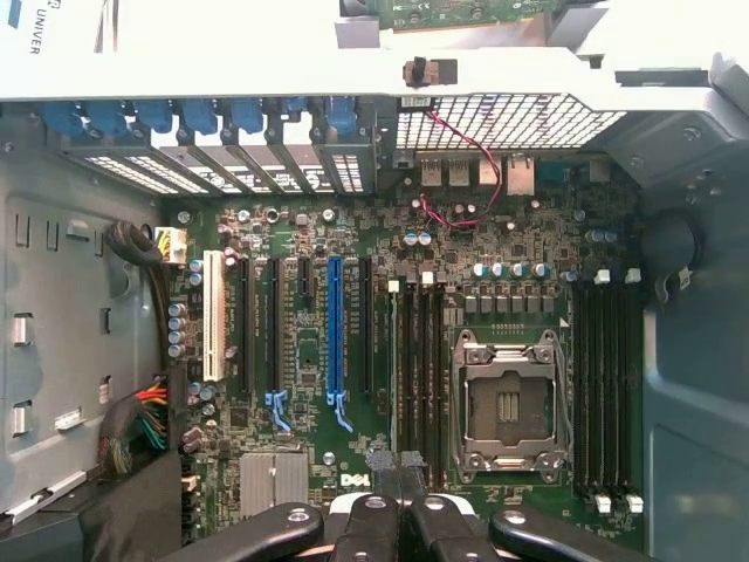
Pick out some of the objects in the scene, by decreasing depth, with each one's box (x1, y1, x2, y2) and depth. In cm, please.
1. green circuit board: [169, 159, 644, 550], 29.6 cm
2. black cable bundle: [104, 220, 169, 369], 25.4 cm
3. black cable bundle: [98, 395, 143, 474], 24.5 cm

